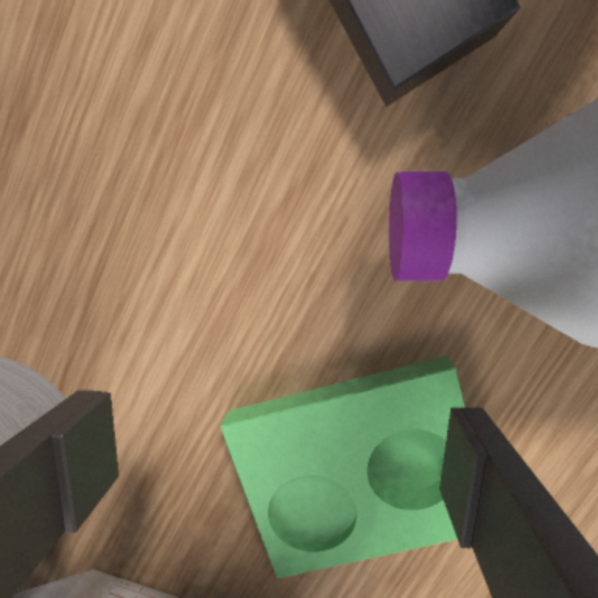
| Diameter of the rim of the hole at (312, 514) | 36 mm |
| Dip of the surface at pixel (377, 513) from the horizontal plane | 0° |
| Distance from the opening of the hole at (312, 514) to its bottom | 5 mm |
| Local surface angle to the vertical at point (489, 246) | 55° |
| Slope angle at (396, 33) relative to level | 0° |
